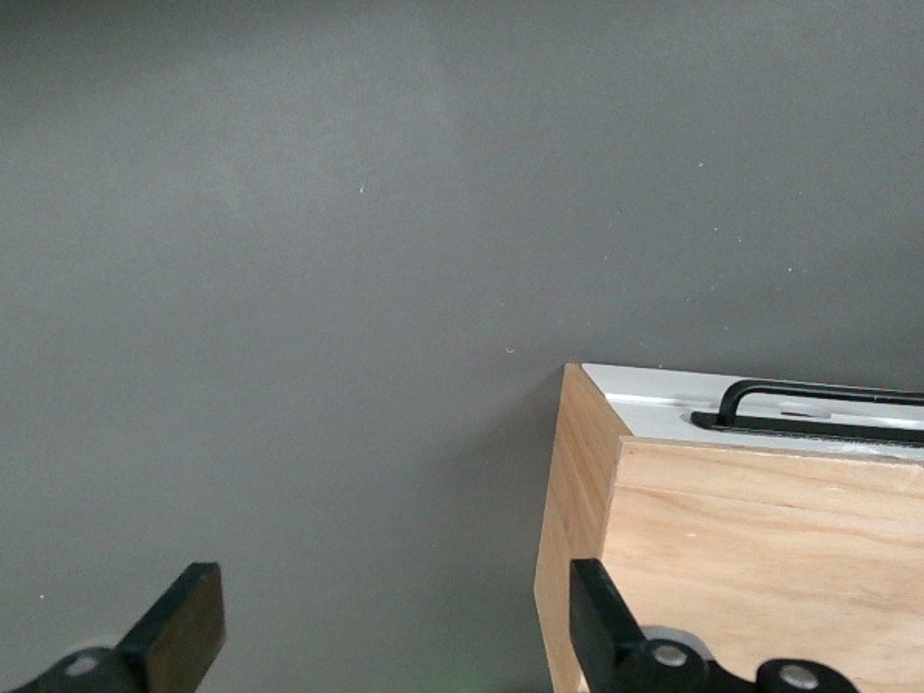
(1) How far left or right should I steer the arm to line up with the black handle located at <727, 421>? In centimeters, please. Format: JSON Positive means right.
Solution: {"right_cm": 21.5}
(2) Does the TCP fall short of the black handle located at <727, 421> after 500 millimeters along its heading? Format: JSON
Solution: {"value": false}
